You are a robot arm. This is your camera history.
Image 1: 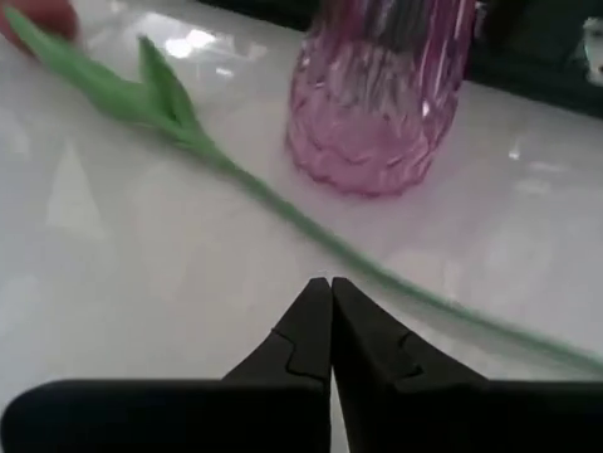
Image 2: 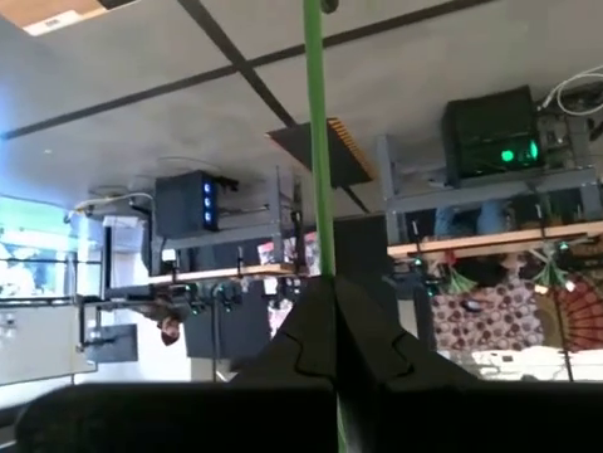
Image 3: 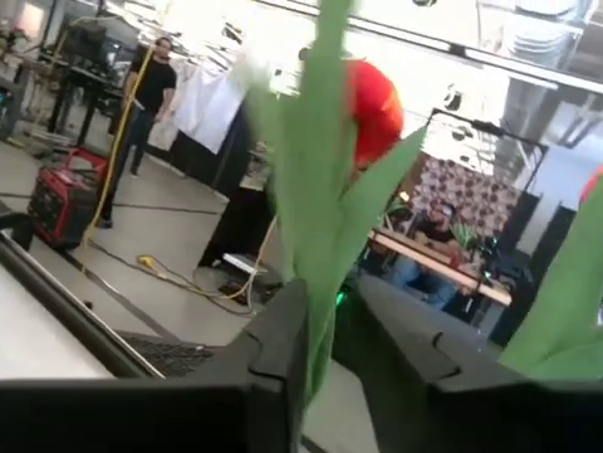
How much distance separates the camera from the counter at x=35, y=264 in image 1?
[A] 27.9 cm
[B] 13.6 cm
[B]

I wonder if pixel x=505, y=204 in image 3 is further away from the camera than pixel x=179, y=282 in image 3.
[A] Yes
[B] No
[A]

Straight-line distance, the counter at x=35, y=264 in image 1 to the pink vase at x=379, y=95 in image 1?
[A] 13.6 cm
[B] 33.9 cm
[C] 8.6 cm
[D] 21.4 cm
[A]

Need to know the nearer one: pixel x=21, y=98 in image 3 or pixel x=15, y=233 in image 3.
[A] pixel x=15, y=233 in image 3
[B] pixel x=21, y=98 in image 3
[A]

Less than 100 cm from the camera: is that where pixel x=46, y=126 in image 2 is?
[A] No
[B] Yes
[A]

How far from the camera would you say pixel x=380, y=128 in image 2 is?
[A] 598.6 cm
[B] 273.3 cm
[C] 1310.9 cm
[B]

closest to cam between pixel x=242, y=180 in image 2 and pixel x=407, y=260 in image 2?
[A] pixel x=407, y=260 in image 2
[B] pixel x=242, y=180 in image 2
[A]

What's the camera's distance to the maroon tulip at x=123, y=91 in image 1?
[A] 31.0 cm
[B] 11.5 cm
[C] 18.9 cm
[C]

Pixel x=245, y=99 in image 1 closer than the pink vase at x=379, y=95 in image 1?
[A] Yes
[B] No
[B]

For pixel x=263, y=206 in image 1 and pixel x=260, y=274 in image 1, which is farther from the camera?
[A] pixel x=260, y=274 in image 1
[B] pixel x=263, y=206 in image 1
[B]

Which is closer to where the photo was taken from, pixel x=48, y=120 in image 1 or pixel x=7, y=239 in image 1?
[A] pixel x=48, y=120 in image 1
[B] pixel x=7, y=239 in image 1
[B]

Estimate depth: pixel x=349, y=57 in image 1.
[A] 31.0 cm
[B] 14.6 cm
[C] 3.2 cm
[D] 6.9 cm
[B]

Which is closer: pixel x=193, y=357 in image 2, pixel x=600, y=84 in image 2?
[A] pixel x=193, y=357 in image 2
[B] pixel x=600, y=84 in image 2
[B]

